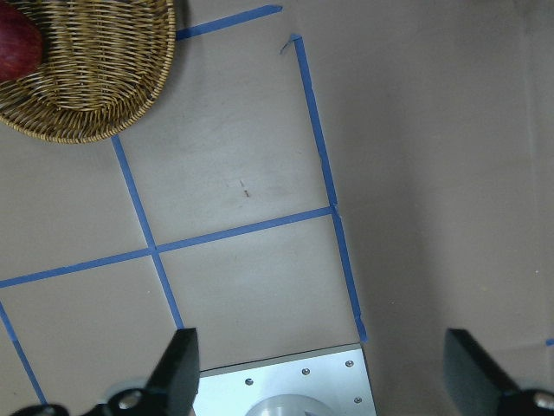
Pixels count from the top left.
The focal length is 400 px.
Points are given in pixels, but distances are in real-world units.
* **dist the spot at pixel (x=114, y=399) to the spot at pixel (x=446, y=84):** 0.462 m
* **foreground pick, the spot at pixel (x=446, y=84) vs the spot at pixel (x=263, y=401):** the spot at pixel (x=446, y=84)
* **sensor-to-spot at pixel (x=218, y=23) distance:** 0.448 m
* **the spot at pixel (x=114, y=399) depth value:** 0.101 m
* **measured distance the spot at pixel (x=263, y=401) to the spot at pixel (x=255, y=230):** 0.250 m
